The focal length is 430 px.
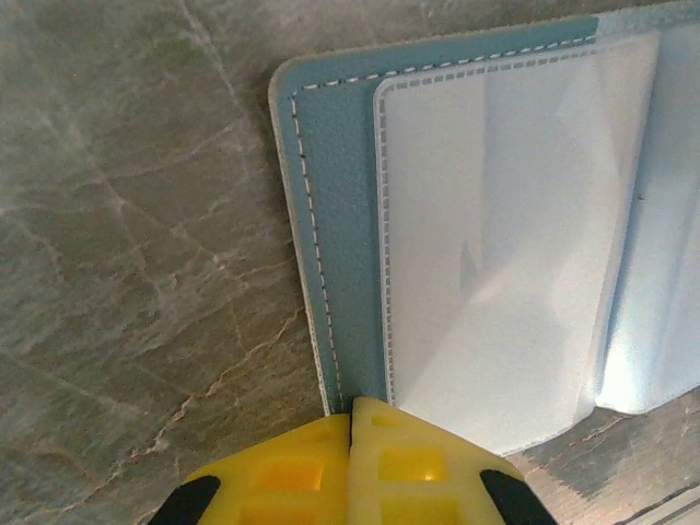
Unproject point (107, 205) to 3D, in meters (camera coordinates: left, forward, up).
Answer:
(0.035, 0.063, 0.009)

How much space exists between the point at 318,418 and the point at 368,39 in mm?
73

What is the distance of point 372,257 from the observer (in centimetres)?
7.7

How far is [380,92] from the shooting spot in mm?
65

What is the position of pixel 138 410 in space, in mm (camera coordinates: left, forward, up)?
(38, 78, -27)

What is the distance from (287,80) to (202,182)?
0.020 m

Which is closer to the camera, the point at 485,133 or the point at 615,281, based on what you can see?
the point at 485,133

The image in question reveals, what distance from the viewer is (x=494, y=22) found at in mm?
73

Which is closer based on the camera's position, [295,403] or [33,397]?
[33,397]

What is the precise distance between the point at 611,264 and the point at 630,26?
50 mm

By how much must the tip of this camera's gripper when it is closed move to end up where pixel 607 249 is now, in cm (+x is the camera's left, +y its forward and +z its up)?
(-5.9, 0.4, 3.8)

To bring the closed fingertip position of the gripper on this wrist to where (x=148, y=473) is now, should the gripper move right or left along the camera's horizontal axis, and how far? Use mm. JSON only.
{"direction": "left", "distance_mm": 40}

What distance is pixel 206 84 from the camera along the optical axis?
61 millimetres

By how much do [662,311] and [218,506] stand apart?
10.8 cm

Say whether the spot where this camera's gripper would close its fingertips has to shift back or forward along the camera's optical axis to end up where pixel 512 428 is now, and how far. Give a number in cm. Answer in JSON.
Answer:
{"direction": "forward", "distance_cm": 1.8}

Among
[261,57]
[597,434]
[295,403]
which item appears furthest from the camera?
[597,434]

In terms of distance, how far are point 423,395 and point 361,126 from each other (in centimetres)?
6.0

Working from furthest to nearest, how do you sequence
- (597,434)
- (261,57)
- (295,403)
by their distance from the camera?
(597,434), (295,403), (261,57)

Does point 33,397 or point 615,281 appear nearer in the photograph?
point 33,397

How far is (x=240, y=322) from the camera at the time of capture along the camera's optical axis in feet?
0.256

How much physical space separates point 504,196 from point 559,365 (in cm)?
5.2

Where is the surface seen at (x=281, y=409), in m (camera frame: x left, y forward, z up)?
(0.013, 0.090, -0.030)

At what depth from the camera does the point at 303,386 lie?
3.51 inches

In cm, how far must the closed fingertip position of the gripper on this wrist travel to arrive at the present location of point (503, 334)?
3.9

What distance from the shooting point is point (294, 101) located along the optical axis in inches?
2.47

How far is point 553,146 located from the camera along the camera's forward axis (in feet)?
0.261

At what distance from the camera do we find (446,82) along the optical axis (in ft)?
0.222
